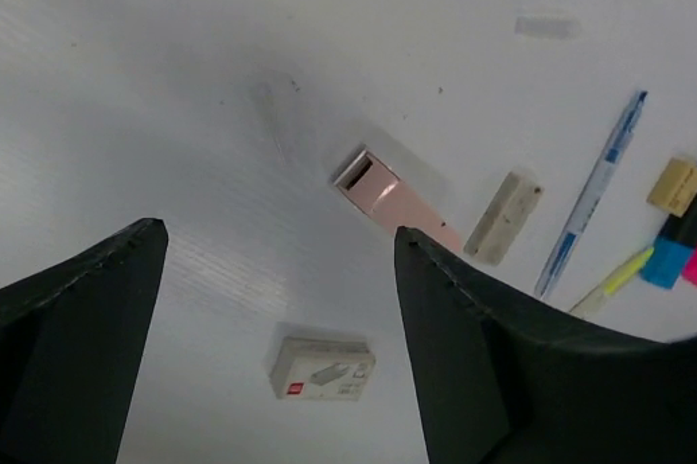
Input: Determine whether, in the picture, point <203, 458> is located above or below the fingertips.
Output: below
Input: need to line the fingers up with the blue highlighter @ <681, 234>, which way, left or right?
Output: right
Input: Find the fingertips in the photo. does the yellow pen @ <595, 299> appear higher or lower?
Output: lower
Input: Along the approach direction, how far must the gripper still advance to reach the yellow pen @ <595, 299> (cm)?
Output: 8.2 cm
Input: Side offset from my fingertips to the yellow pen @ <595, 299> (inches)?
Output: 8.2 in right
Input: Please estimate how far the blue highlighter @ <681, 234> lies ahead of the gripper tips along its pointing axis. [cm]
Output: 11.0 cm
